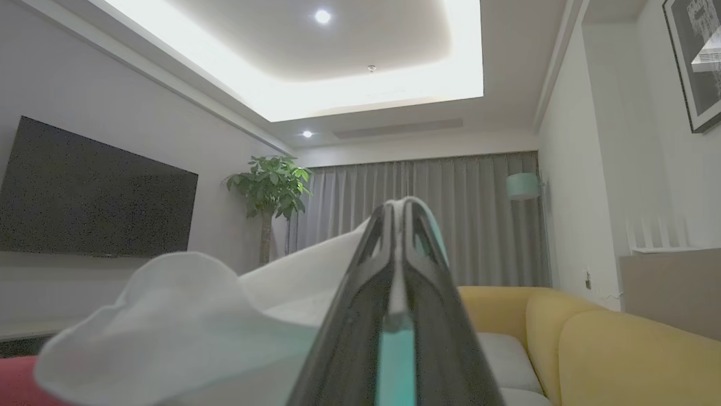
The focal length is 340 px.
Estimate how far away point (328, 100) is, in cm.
335.0
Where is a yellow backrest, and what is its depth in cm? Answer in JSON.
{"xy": [634, 362], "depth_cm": 70.1}
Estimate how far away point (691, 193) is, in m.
1.374
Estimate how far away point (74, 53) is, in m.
2.022
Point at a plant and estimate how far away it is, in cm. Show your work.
Pixel: (271, 187)
Edge pixels: (246, 215), (307, 188)
Apparent size = sqrt((307 - 246)^2 + (215 - 188)^2) = 67 px
Real size ≈ 68.1 cm
Depth = focal length * real size / apparent size = 340 * 68.1 / 67 = 345.6 cm
